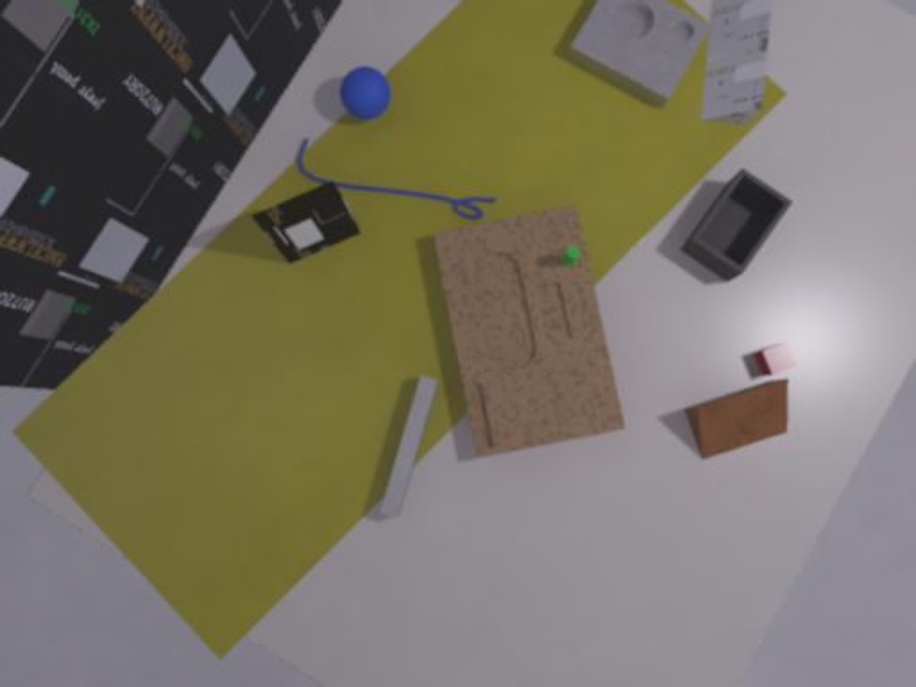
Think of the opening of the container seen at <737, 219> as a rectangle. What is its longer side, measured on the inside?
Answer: 64 mm
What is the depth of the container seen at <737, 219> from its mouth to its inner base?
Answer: 32 mm
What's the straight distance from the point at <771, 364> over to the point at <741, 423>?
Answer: 54 mm
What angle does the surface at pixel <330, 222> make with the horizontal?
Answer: 77 degrees
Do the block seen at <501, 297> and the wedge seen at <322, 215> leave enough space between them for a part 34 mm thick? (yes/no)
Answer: yes
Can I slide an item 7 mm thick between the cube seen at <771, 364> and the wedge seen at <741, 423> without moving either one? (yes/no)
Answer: no
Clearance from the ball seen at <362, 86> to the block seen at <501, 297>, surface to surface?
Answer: 112 mm
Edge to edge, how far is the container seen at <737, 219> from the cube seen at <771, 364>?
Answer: 63 mm
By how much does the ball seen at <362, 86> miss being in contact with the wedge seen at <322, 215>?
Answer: 76 mm
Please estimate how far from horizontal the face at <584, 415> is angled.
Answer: 0 degrees
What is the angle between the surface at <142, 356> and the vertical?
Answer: 90 degrees
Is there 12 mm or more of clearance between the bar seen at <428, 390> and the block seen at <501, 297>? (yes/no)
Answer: yes
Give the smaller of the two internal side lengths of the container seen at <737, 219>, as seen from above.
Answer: 40 mm
